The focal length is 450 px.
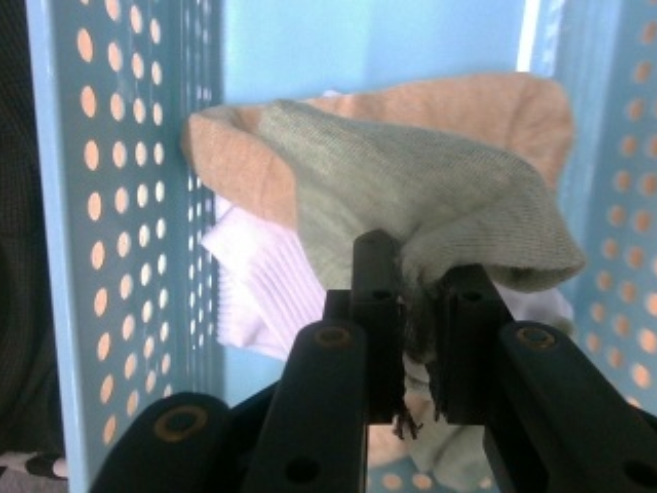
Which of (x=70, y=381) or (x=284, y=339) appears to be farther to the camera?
(x=284, y=339)

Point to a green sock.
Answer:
(411, 194)

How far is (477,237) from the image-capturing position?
0.303ft

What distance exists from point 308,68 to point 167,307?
0.385 feet

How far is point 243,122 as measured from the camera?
0.173m

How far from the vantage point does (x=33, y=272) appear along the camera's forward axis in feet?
0.775

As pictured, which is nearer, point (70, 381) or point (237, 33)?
point (70, 381)

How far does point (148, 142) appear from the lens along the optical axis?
0.167 metres

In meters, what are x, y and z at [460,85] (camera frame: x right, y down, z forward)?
(0.054, -0.065, 0.177)

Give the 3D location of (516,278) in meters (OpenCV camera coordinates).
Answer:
(0.048, 0.008, 0.110)

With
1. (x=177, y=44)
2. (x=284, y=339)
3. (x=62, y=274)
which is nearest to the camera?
(x=62, y=274)

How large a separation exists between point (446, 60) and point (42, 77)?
146mm

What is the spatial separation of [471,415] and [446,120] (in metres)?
0.131

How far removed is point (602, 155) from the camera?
19.5 centimetres

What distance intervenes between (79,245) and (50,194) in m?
0.016

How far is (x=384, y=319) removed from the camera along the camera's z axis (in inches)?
3.10

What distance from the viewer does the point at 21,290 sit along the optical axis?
23.9cm

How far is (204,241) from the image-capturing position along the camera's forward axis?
7.36 inches
